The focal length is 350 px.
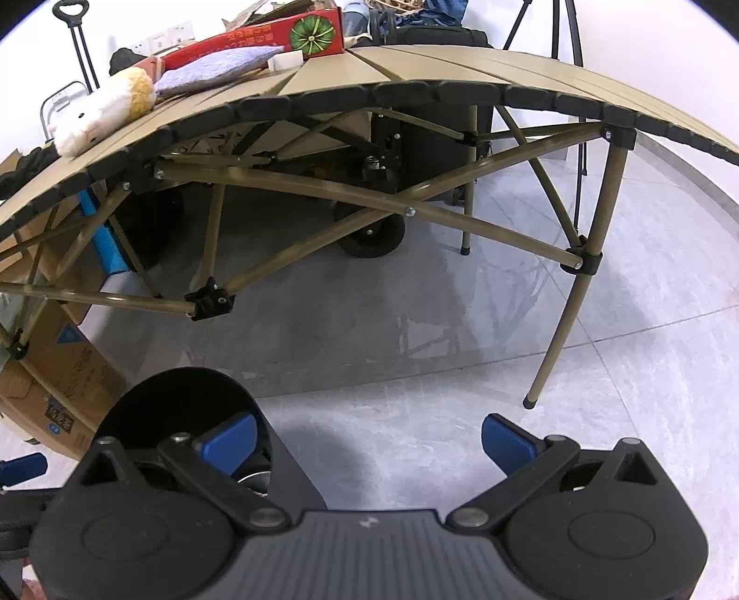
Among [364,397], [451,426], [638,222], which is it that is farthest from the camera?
[638,222]

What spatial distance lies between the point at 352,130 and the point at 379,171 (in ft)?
0.373

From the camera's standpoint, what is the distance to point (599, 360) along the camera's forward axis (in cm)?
57.4

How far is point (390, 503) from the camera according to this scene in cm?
44.1

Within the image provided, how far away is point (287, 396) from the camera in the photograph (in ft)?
1.943

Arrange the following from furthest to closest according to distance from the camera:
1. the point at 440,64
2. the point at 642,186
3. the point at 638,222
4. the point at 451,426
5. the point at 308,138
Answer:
the point at 642,186
the point at 638,222
the point at 308,138
the point at 451,426
the point at 440,64

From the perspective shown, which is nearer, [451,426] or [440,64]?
[440,64]

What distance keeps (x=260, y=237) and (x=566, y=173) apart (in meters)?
1.190

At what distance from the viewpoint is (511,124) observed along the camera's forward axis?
0.424 m

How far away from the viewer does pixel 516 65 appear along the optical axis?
0.221m

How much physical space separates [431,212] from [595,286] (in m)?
0.677

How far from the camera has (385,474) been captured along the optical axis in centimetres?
47.5

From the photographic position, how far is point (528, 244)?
29.4 centimetres

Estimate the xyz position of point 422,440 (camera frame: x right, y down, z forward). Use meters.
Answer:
(0.084, 0.220, 0.512)

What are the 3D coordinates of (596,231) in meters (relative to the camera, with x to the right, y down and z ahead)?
(0.230, -0.075, 0.293)

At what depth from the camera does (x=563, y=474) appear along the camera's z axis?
67 millimetres

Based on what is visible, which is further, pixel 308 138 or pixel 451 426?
pixel 308 138

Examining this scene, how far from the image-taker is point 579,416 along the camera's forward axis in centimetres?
49.9

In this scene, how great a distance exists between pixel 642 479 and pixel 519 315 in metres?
0.666

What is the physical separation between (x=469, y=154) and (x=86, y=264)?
1.165m

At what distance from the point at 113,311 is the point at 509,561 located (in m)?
1.118

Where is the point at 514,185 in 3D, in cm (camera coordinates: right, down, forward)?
(50.5, -41.3, 109.9)

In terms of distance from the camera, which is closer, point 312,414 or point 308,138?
point 312,414
